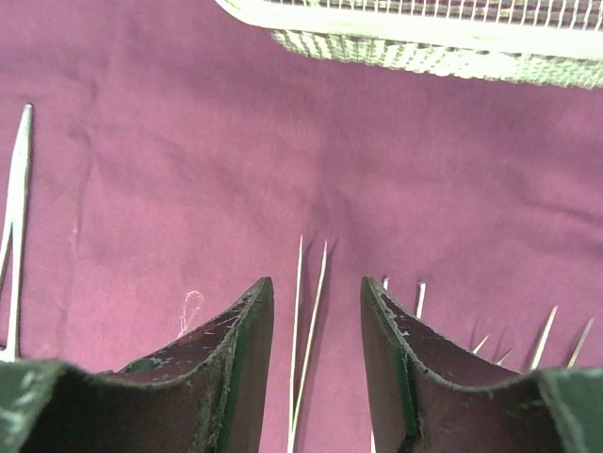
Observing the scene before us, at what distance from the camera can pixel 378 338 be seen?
0.10 meters

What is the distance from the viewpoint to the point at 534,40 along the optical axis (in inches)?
4.15

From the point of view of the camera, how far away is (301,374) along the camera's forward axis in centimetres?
20.0

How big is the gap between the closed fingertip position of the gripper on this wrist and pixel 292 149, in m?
0.07

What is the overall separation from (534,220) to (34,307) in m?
0.25

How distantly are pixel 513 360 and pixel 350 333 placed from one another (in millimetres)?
78

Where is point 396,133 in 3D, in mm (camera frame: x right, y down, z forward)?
(42, -41, 177)

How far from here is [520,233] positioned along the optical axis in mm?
175

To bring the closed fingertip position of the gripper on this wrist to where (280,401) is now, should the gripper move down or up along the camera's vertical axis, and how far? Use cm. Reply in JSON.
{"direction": "down", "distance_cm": 6.6}

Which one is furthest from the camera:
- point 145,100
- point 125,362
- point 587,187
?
point 125,362

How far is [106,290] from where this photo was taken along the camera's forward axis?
0.683 feet

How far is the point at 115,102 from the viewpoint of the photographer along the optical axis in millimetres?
194

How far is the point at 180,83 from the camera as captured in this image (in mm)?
188

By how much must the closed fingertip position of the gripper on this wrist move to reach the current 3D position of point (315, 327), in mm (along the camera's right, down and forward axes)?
(1, 27, 47)

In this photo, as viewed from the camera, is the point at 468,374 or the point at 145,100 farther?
the point at 145,100

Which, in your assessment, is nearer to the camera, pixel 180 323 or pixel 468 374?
pixel 468 374

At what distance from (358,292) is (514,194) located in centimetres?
8.2

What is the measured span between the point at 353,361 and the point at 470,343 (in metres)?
0.06

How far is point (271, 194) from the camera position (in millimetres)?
190

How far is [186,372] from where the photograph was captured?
0.07 m

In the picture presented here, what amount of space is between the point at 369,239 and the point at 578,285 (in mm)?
96

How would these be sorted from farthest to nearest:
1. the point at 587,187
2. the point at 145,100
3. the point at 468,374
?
1. the point at 145,100
2. the point at 587,187
3. the point at 468,374

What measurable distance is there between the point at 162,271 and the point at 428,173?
13.4cm

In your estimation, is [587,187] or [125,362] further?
[125,362]

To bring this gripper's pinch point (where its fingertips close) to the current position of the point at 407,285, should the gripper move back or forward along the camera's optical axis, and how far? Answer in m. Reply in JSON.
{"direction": "forward", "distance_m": 0.038}

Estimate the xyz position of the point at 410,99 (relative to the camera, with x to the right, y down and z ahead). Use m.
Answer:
(0.047, -0.055, 0.174)

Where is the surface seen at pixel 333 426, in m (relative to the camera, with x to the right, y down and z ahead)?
(0.016, 0.100, 0.202)
